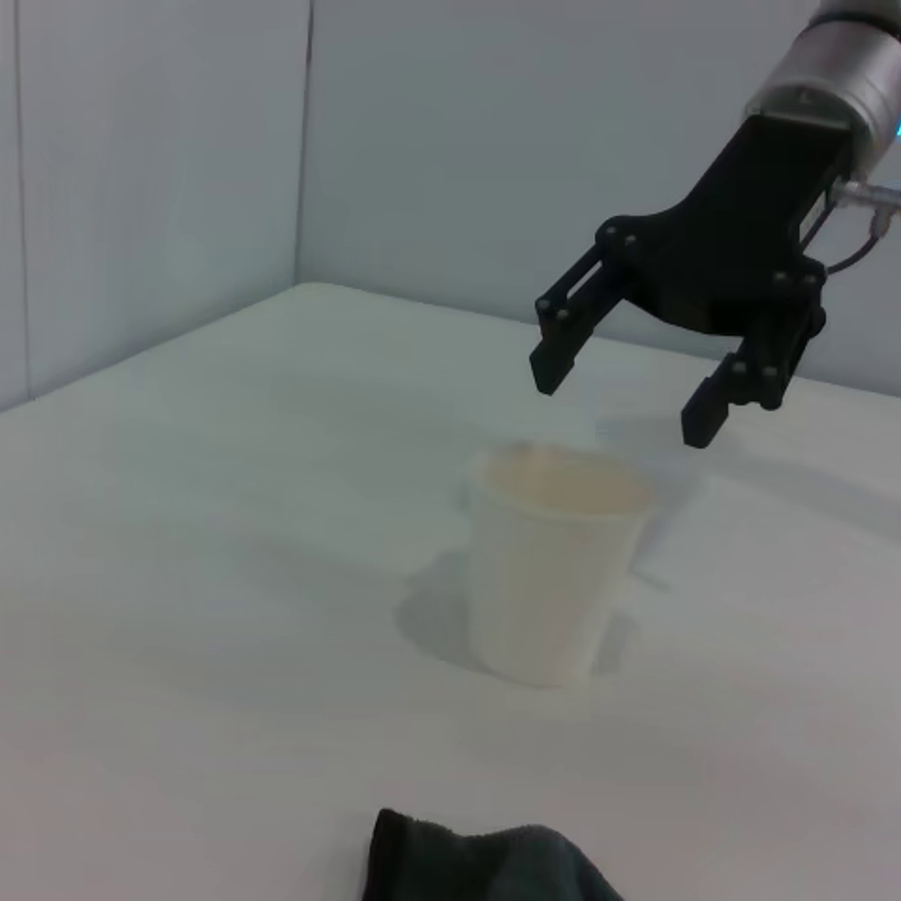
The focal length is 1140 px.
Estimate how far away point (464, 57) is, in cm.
91.8
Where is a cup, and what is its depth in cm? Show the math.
Pixel: (550, 565)
Opposite edges: (492, 670), (581, 449)
Size in pixels = sqrt((581 - 492)**2 + (670 - 449)**2) = 238 px
True size ~ 9.9 cm
Distance from the camera = focal length * true size / size in pixels = 1140 * 9.9 / 238 = 47.4 cm
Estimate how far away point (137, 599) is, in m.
0.493
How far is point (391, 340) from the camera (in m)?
0.876
